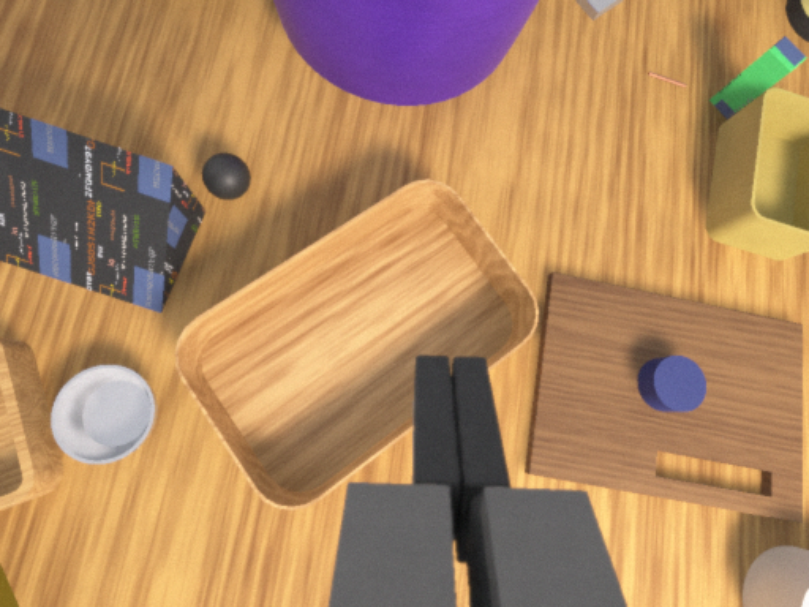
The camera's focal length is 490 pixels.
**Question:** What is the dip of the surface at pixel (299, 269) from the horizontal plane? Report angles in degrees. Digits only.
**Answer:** 89

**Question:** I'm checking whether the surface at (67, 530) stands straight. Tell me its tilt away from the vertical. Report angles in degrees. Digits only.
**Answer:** 90

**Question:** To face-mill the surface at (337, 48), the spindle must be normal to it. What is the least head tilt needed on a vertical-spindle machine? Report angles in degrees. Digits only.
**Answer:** 85

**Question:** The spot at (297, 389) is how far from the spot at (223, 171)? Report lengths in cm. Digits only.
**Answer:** 15

